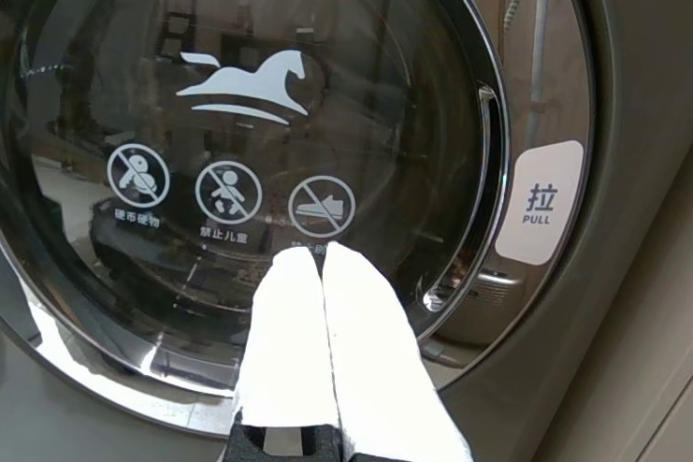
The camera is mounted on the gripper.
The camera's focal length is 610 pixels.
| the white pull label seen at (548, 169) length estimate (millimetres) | 94 |
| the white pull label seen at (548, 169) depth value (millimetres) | 444 |
